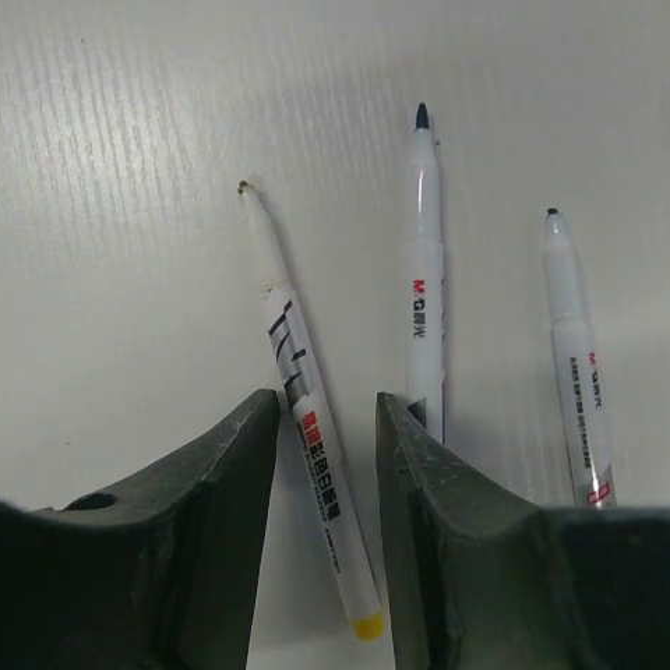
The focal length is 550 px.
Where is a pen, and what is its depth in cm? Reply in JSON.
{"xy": [285, 324], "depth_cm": 14.8}
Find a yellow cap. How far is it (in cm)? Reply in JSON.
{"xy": [369, 628], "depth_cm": 15.7}
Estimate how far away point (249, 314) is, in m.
0.15
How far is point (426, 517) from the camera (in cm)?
7.3
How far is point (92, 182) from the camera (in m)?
0.14
